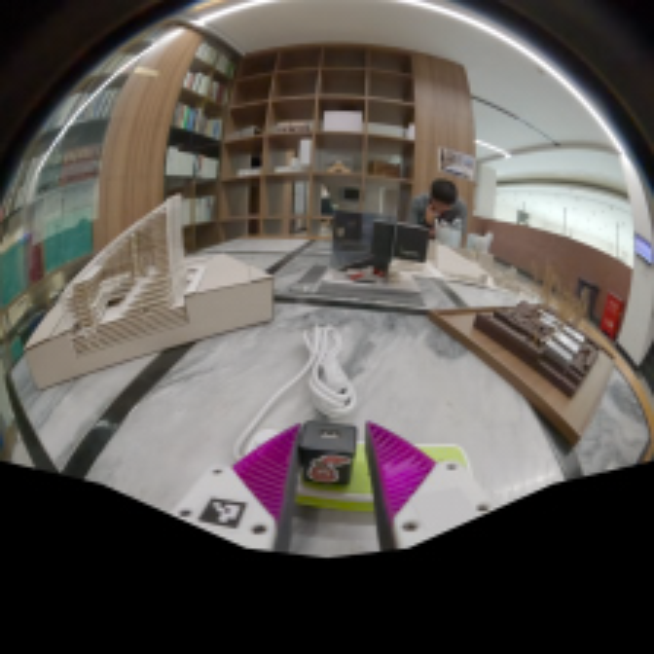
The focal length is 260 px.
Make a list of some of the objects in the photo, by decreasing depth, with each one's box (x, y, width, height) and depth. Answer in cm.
- white box: [298, 140, 14, 26], 232.3 cm
- white box: [324, 111, 38, 20], 217.1 cm
- white box: [196, 158, 23, 20], 213.9 cm
- white box: [166, 149, 30, 26], 165.0 cm
- white cable: [234, 324, 122, 137], 26.4 cm

